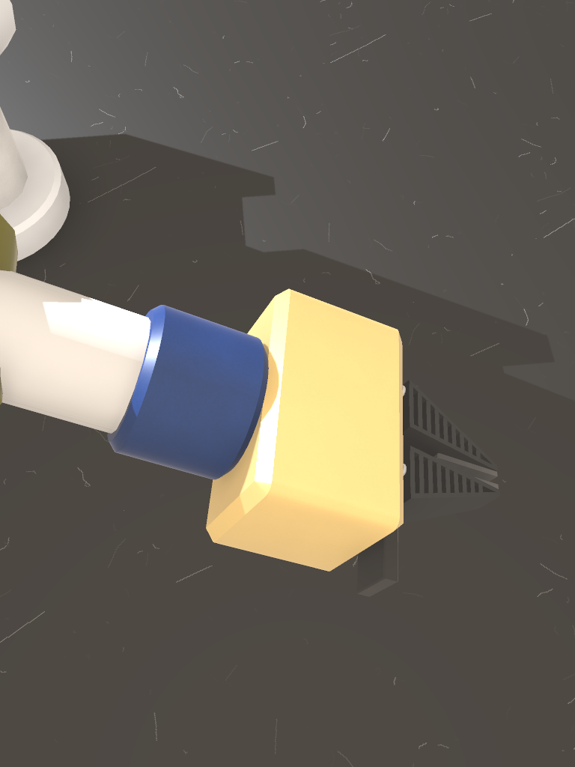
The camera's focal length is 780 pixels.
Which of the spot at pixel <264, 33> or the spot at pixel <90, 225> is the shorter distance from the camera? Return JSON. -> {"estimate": "spot at pixel <90, 225>"}
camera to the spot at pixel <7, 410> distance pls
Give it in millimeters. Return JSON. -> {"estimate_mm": 554}
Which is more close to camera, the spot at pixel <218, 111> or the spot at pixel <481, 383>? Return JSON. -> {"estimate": "spot at pixel <481, 383>"}
